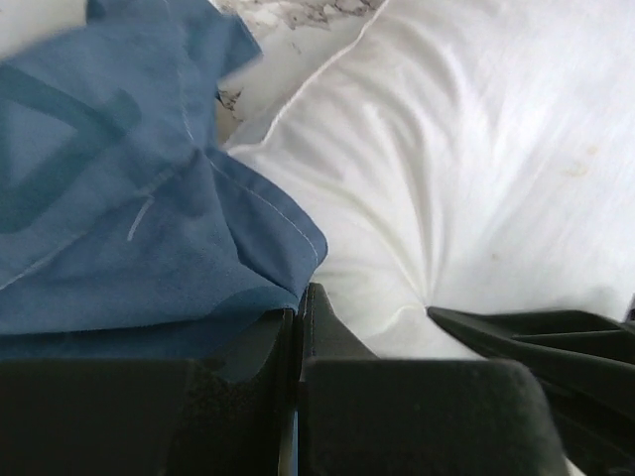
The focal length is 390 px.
Q: Depth estimate for the surface at 357,168, please.
[a] 33 centimetres
[b] 18 centimetres
A: b
Q: How far off is the surface at 231,215 from whoever took this picture?
[a] 14 centimetres
[b] 30 centimetres
A: a
Q: Estimate how far from the lens the surface at 365,262 is.
[a] 17 centimetres
[b] 49 centimetres
[c] 29 centimetres
A: a
Q: Which is closest to the camera between the surface at 448,227 and the surface at 505,355?
[a] the surface at 448,227
[b] the surface at 505,355
A: b
Q: Need depth of the surface at 417,352 from the camera.
[a] 5 centimetres
[b] 9 centimetres
[c] 17 centimetres
A: c
Q: How much distance separates the camera from the surface at 40,437?
[a] 31 centimetres
[b] 6 centimetres
[c] 14 centimetres
[d] 3 centimetres
A: d
Q: Give the 3D distance separating the surface at 417,352 and the surface at 357,168.
[a] 9 centimetres
[b] 5 centimetres
A: a
